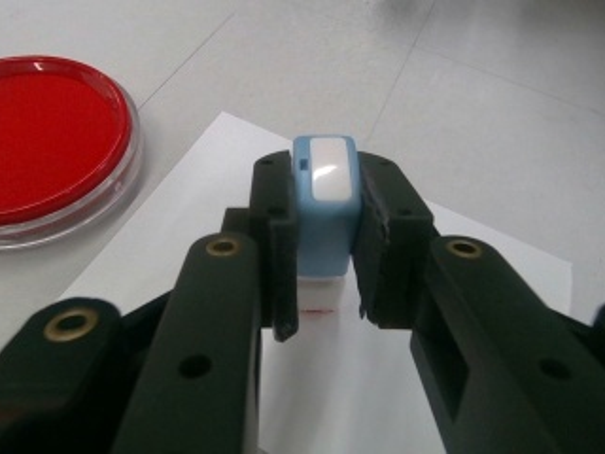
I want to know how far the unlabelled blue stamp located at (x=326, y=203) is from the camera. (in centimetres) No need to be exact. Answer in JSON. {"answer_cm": 10}
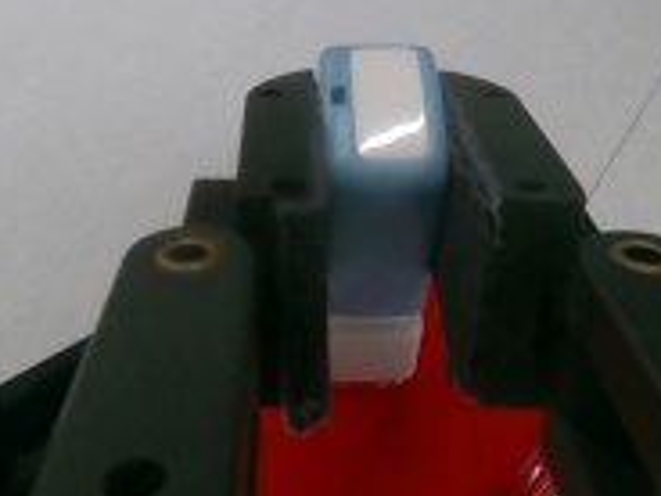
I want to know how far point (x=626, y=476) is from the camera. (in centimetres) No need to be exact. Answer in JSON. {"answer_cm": 7}
